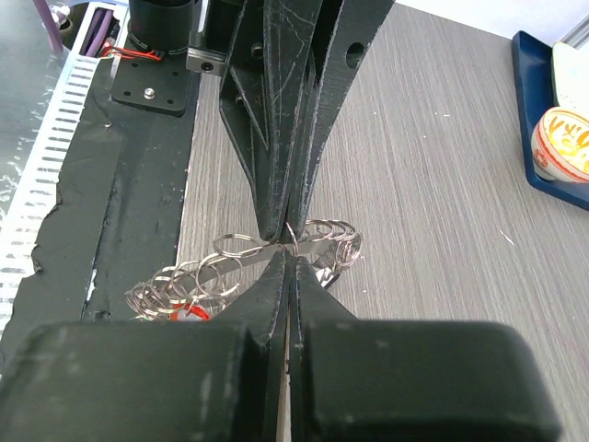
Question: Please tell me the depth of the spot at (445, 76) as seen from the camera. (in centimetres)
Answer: From the lens, the spot at (445, 76) is about 54.1 centimetres away.

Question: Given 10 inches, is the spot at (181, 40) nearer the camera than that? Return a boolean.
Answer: False

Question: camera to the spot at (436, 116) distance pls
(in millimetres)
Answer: The spot at (436, 116) lies at roughly 491 millimetres from the camera.

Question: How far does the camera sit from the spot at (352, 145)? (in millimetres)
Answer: The distance from the camera to the spot at (352, 145) is 418 millimetres.

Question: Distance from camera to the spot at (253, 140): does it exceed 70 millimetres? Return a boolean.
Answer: True

